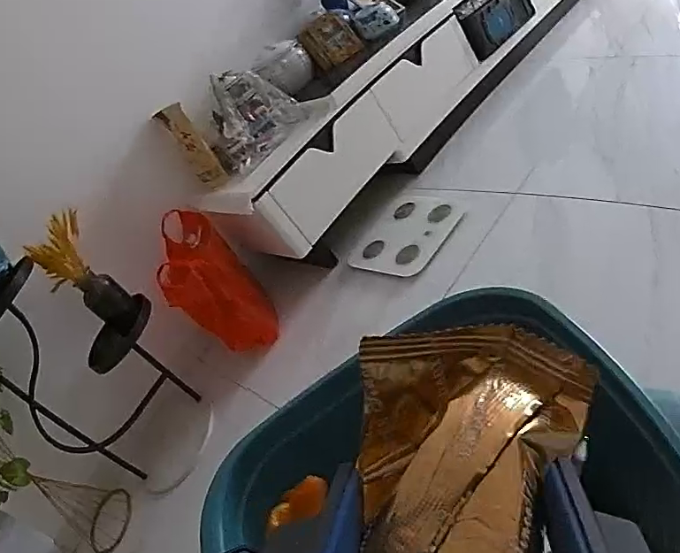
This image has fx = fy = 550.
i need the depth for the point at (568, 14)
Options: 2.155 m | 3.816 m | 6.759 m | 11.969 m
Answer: 2.155 m
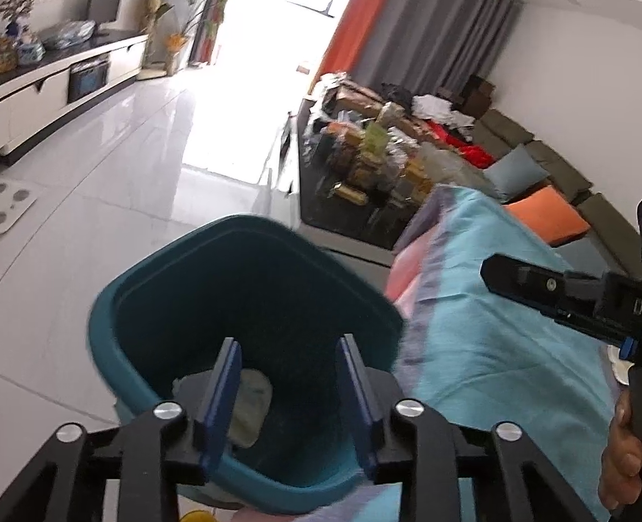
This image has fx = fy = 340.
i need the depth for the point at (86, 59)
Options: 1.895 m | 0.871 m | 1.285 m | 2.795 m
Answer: 1.285 m
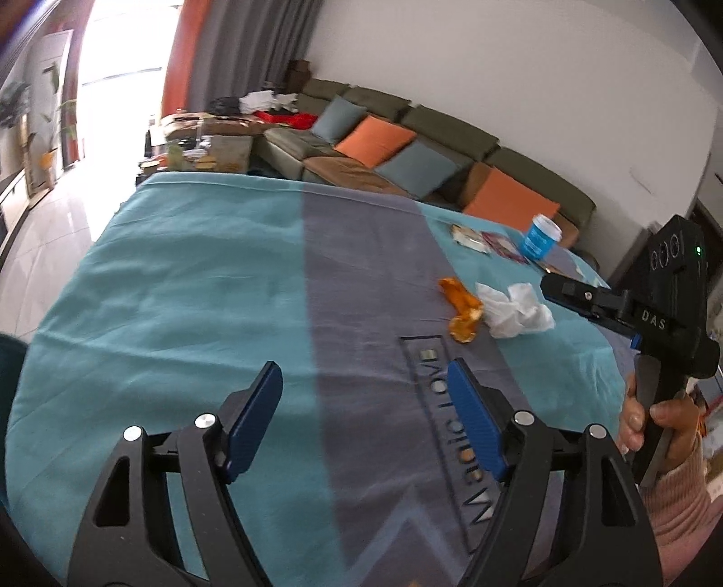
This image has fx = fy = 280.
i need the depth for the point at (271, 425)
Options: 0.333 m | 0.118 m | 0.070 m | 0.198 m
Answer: 0.118 m
